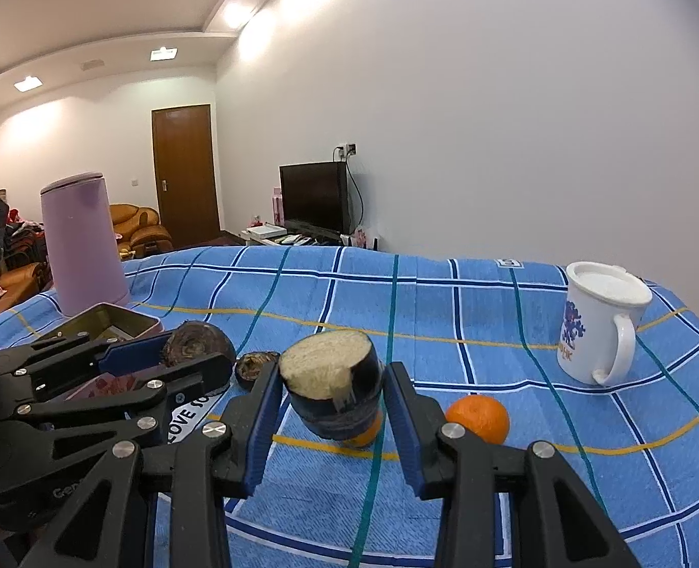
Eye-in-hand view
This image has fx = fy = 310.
From where the camera stands, is the dark-skinned tuber chunk at (332, 387) or the white lidded mug at (597, 325) closer? Answer in a sentence.
Comparing the dark-skinned tuber chunk at (332, 387) and the white lidded mug at (597, 325), the smaller distance from the camera belongs to the dark-skinned tuber chunk.

what is distance of the spot at pixel (545, 158) to the camera
Answer in a sentence.
The distance between the lens and the spot at pixel (545, 158) is 96.6 centimeters.

Give the depth of the spot at pixel (207, 496) relative to the camera. Answer in a sentence.
The z-distance from the camera to the spot at pixel (207, 496) is 4.9 centimeters.

What distance separates the spot at pixel (412, 284) from the camera? Answer in a sentence.
Along the camera's viewing axis, the spot at pixel (412, 284) is 37.3 centimeters out.

Which has the larger depth value, the spot at pixel (433, 275) or the spot at pixel (337, 60)? Answer in a sentence.
Looking at the spot at pixel (433, 275) and the spot at pixel (337, 60), the one further back is the spot at pixel (337, 60).

Is the gap between the camera and the spot at pixel (185, 131) smaller than 480 centimeters? True or false?
True.

